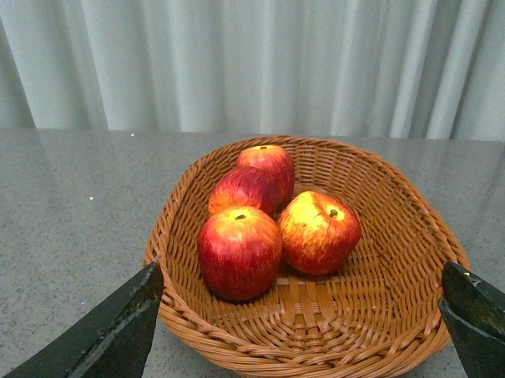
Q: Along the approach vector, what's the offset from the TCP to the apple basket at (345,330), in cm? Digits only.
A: 8.3
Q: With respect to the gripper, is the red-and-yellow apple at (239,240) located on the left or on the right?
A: left
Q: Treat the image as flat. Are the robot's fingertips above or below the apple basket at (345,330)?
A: above
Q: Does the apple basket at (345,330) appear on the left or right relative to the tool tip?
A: right
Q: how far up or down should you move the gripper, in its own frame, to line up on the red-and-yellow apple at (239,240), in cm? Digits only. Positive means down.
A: 7.6
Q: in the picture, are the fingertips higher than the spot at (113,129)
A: no
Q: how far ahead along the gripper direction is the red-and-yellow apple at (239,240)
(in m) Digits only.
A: 0.113
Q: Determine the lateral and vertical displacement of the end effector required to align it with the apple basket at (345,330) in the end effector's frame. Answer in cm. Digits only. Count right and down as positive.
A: [4.9, 13.4]
